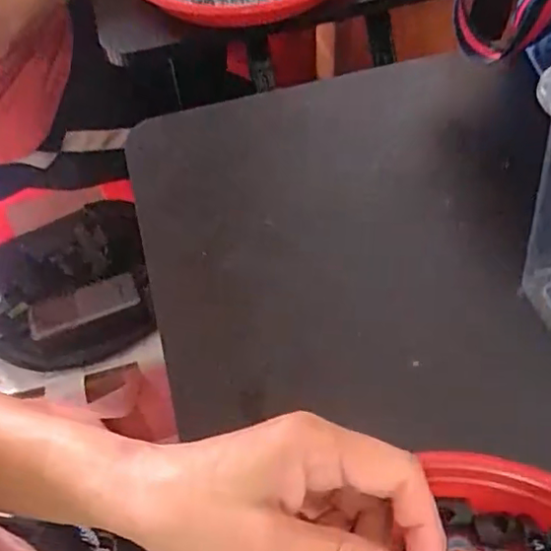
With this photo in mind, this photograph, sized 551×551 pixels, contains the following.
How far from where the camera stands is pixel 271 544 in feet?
0.748

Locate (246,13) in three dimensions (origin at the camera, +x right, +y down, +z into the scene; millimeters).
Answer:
(-28, -249, 581)

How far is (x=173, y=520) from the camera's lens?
9.24 inches

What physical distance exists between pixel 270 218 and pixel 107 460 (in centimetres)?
37.6

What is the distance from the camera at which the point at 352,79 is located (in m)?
0.532

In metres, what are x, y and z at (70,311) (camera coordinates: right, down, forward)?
(-0.245, 0.044, 0.721)

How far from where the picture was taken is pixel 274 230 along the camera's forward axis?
60.5 cm

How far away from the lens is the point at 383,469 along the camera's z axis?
0.237 metres

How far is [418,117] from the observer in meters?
0.511

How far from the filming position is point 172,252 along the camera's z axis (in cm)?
65.5

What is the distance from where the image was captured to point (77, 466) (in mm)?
262

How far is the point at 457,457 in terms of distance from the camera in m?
0.300

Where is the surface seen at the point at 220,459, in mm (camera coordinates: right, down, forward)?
(-23, 75, 247)

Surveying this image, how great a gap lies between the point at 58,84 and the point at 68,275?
0.284 metres

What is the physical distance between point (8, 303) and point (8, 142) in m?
0.248
